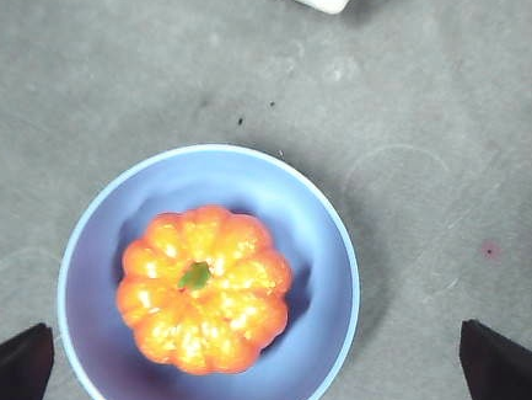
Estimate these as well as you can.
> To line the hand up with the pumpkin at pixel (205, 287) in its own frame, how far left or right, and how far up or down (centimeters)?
Left: 2.3 cm, then down: 5.1 cm
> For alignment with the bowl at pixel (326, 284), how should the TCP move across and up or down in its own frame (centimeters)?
Right: 3.5 cm, then down: 6.4 cm
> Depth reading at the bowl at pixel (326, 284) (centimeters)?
27.8 cm
